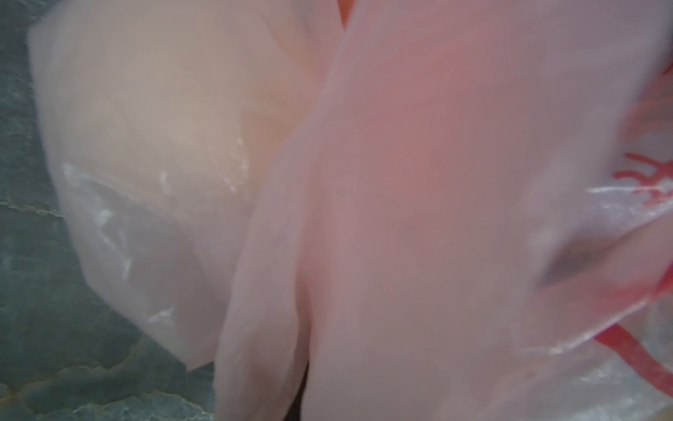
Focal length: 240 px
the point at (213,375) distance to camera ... 11cm
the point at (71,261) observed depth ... 9cm
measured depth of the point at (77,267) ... 9cm
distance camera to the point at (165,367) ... 10cm
